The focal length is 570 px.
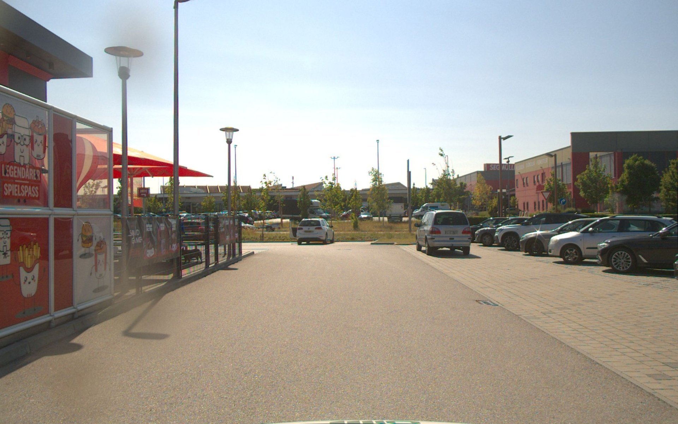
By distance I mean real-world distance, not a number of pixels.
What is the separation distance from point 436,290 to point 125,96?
6920 millimetres

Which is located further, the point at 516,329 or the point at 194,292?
the point at 194,292

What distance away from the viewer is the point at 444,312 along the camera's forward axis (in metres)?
9.03

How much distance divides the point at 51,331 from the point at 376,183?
6490 cm

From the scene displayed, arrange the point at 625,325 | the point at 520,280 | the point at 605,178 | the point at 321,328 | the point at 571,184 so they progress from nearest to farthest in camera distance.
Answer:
the point at 321,328 → the point at 625,325 → the point at 520,280 → the point at 605,178 → the point at 571,184

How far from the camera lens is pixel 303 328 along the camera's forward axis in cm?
750

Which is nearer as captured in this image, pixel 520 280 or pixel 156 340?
pixel 156 340

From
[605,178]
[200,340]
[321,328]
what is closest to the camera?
[200,340]

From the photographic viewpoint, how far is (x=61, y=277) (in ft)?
22.9

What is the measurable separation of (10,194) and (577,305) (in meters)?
8.68

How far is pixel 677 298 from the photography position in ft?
34.3

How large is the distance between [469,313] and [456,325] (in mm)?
1166

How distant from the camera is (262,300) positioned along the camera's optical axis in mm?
9906

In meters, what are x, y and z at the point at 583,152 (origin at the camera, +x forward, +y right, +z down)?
(78.37, 32.85, -7.30)

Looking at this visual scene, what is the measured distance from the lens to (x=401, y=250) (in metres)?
25.3

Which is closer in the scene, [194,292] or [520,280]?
[194,292]

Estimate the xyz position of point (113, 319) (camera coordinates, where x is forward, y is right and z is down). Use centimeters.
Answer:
(786, -319, 146)

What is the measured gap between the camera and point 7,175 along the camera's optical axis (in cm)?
588

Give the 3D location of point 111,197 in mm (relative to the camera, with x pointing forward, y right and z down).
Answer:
(8473, -3457, -158)

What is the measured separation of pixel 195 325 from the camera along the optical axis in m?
7.53

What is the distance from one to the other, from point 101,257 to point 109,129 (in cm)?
179

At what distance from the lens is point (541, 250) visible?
22299mm

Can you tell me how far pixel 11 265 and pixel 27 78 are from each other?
15.0 m
